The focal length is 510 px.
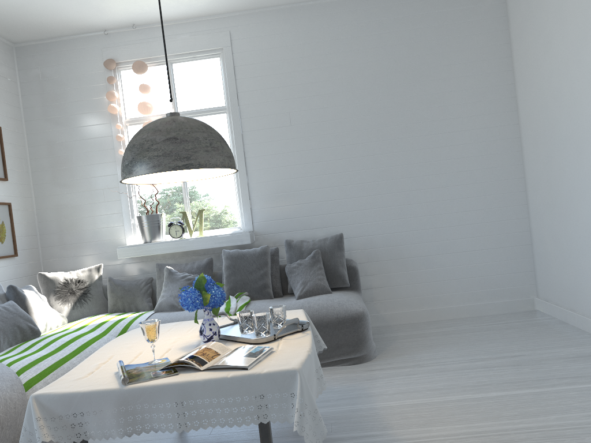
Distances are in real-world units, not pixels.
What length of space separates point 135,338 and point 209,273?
7.97ft

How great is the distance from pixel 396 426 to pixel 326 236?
2.94 m

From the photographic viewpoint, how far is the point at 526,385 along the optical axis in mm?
3462

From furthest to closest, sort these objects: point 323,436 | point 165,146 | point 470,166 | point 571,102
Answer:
point 470,166, point 571,102, point 165,146, point 323,436

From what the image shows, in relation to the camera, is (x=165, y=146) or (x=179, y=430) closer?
(x=179, y=430)

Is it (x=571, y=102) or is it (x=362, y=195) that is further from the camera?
(x=362, y=195)

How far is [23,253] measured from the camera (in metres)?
5.64

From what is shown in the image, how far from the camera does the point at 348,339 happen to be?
440 centimetres

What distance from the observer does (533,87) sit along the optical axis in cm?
513

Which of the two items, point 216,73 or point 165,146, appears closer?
point 165,146

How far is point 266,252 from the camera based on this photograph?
207 inches

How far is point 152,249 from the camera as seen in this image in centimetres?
559

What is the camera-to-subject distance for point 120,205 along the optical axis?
590cm

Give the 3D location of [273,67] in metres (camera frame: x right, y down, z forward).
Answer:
(-0.25, -1.84, 5.75)

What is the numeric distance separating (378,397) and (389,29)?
4008mm

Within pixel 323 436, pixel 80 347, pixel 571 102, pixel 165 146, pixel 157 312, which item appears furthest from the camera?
pixel 157 312

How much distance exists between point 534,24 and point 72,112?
5.01 m

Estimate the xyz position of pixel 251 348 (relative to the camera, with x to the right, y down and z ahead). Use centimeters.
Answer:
(-20, 54, 234)

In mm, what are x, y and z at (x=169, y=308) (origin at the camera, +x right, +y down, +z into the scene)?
(-1219, 759, 4969)

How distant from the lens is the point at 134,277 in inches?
233

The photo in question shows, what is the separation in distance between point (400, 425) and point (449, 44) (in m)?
4.25

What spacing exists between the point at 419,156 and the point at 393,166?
1.00 ft

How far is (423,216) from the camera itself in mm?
5706
